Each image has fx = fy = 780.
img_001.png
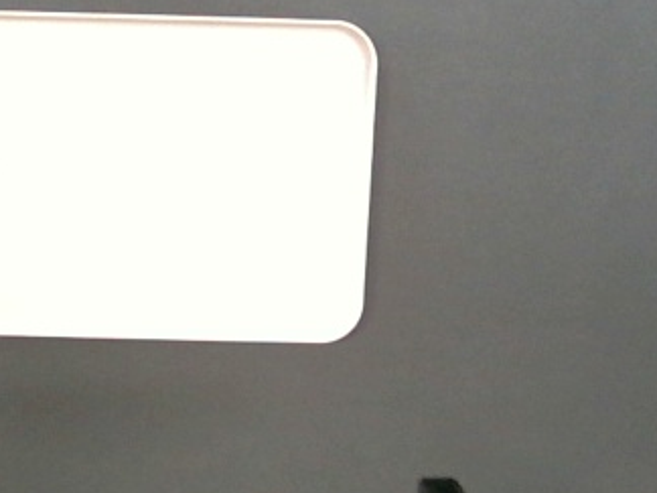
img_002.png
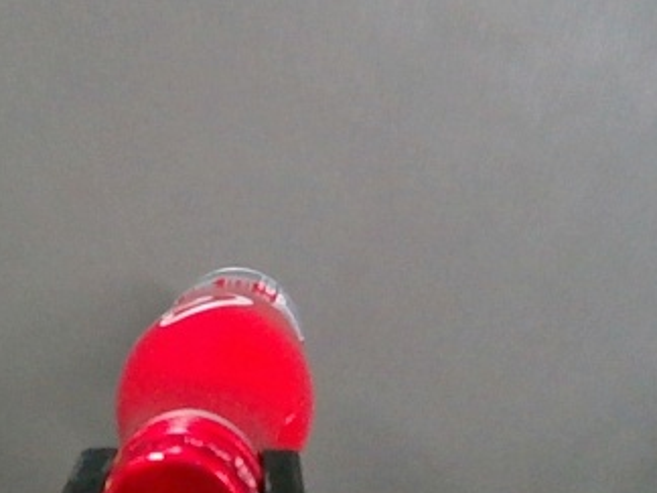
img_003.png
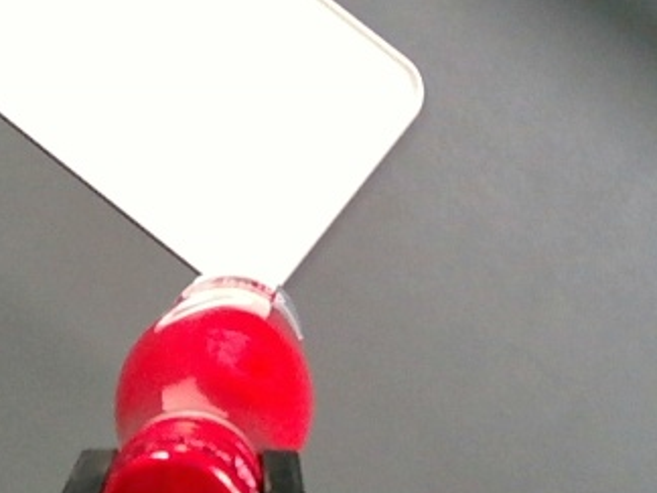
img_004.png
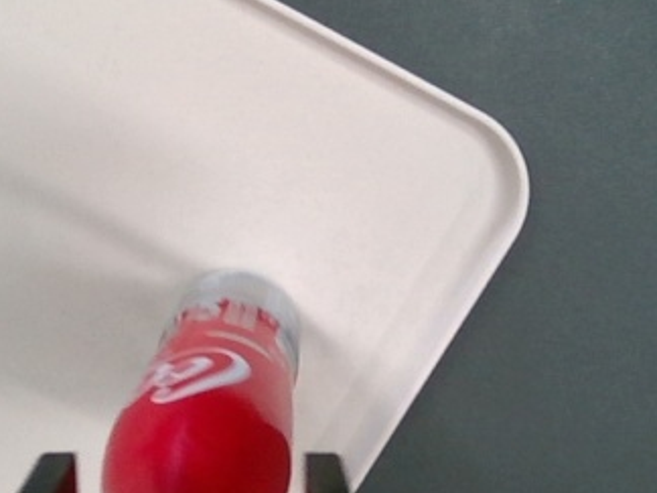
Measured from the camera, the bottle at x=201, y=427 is 0.17 m away.
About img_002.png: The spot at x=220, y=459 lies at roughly 0.13 m from the camera.
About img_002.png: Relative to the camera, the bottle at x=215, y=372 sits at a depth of 0.17 m.
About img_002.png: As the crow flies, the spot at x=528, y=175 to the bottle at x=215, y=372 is 0.29 m.
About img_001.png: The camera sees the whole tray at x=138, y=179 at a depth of 0.61 m.
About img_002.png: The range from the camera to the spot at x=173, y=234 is 0.41 m.
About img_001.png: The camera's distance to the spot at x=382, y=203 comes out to 0.65 m.
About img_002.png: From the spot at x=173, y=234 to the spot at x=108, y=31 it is 0.11 m.
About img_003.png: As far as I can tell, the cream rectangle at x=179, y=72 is 0.68 m from the camera.
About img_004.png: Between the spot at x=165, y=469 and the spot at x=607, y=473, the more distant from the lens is the spot at x=607, y=473.
